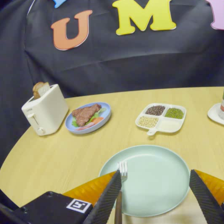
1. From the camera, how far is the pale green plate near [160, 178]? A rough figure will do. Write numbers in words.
Two hundred fifty millimetres.
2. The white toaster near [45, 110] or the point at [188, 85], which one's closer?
The white toaster near [45, 110].
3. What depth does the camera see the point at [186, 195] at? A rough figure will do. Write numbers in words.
One hundred seventy-nine millimetres.
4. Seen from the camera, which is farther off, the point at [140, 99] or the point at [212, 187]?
The point at [140, 99].
